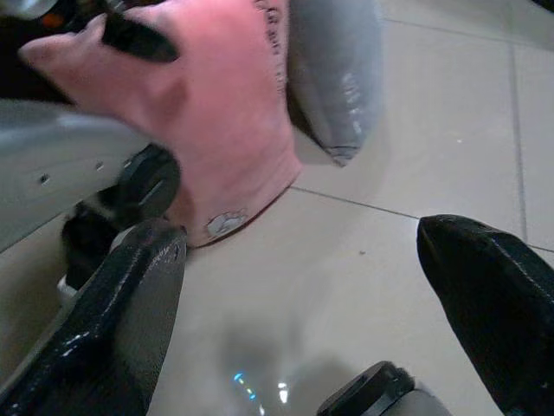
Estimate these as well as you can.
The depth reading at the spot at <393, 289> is 0.547 metres.
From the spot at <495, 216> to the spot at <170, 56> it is 0.579 metres.
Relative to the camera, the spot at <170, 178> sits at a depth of 0.354 metres.
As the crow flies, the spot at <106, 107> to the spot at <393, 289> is 0.464 metres.
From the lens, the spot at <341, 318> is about 0.530 metres away.
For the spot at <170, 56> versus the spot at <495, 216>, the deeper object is the spot at <495, 216>.
